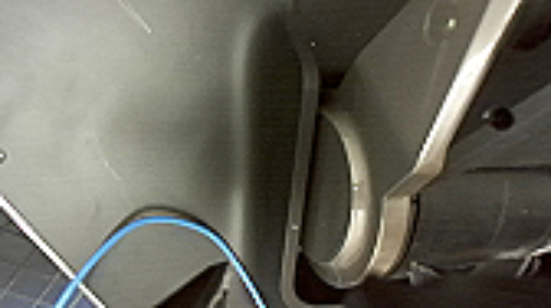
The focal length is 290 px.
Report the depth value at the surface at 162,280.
It's about 21.0 centimetres away.
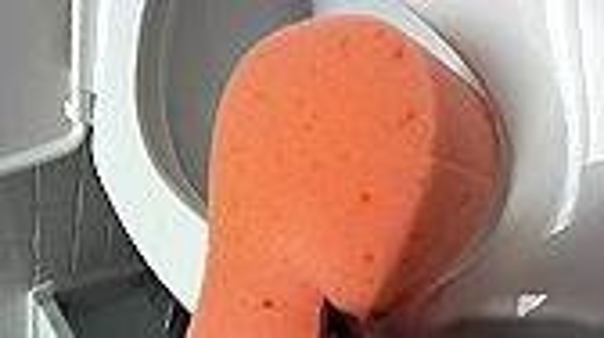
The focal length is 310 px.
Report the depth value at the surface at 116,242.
It's about 87.2 centimetres away.
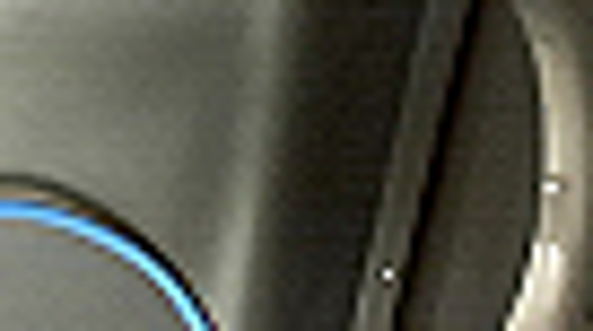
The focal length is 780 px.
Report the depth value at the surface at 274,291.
It's about 22.3 centimetres away.
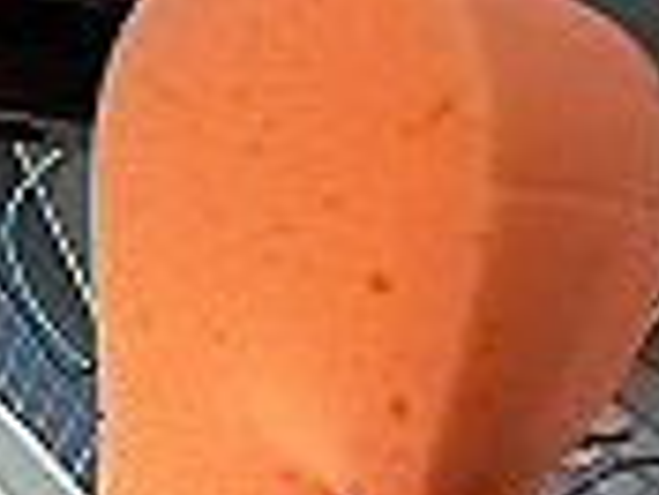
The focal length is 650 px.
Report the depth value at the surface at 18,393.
It's about 127.6 centimetres away.
